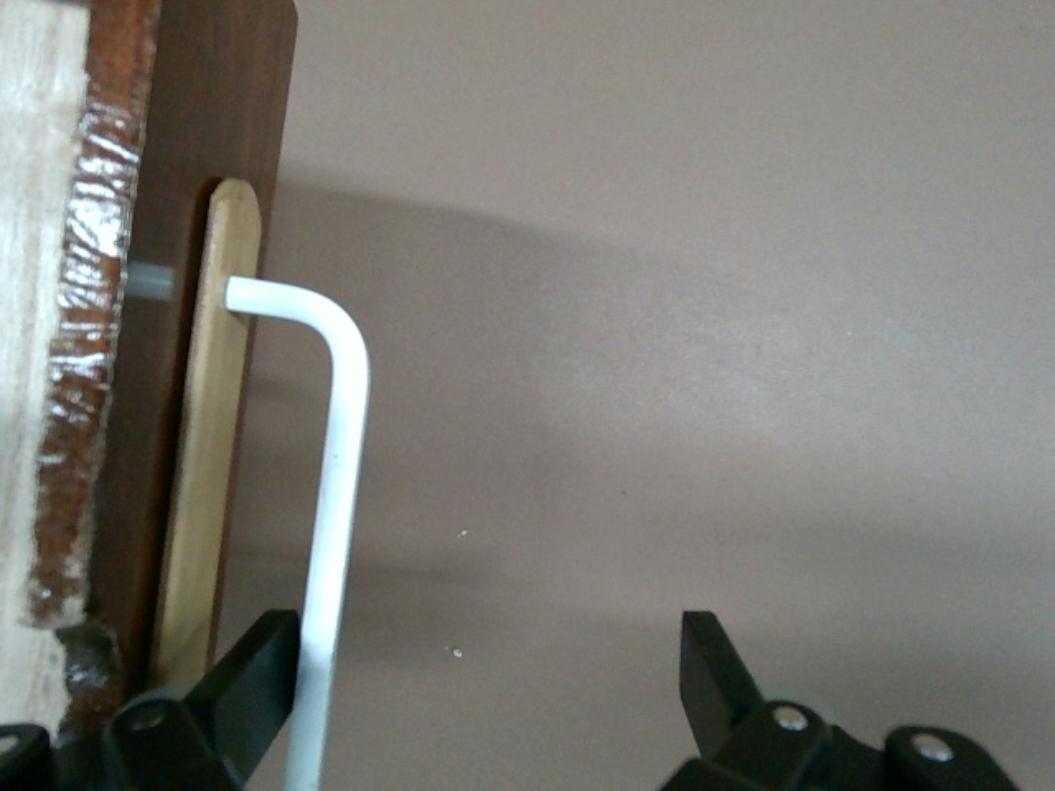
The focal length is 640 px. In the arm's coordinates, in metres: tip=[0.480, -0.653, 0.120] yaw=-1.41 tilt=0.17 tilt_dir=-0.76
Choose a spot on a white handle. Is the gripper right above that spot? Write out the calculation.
White handle: pixel (257, 297)
Where the gripper would land: (474, 543)
Gap right in the image ≈ -0.049 m
Gap up in the image ≈ 0.084 m
Image right, in the arm's axes = (cos(yaw), sin(yaw)) = (cos(-1.41), sin(-1.41)) = (0.160, -0.987)
Image up, in the arm's axes = (-sin(yaw), cos(yaw)) = (0.987, 0.160)
Move = gap right · image right + gap up · image up = -0.049 · (0.160, -0.987) + 0.084 · (0.987, 0.160) = (0.075, 0.062) m
Target = tip + move = (0.480, -0.653) + (0.075, 0.062) = (0.555, -0.591) m
Distance to move = √(0.075² + 0.062²) = 0.097 m
Lined up (within 0.02 m)? 0.097 ≥ 0.02, so no
